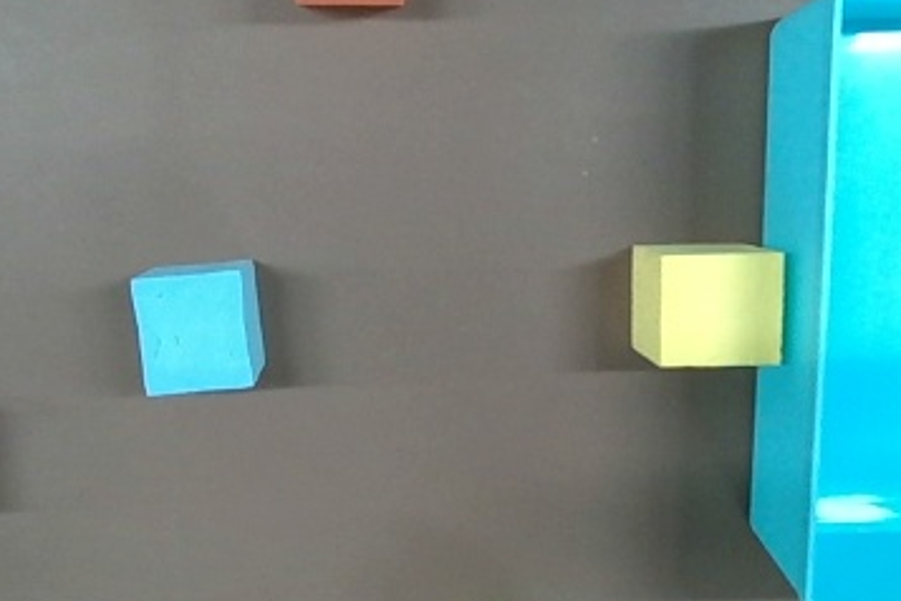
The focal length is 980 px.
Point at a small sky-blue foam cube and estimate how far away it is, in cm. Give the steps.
Pixel: (200, 342)
Endpoints: (192, 266), (205, 390)
Apparent span = sqrt((205 - 192)^2 + (390 - 266)^2) = 125 px
Real span: about 6.5 cm
Depth = focal length * real span / apparent span = 980 * 6.5 / 125 = 51.0 cm
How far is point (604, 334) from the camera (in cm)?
56.5
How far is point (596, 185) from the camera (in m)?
0.552
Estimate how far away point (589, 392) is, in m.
0.570
